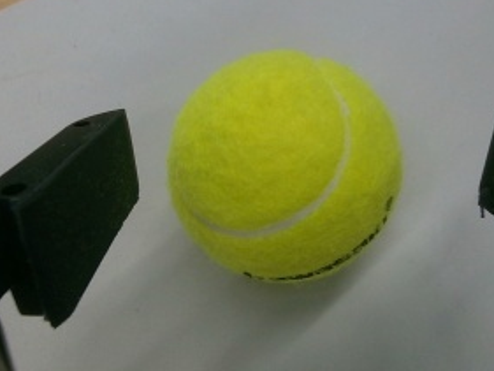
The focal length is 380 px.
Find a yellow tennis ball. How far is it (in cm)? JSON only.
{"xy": [285, 153], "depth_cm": 8.1}
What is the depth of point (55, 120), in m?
0.15
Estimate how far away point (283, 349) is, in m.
0.12
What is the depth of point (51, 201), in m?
0.06
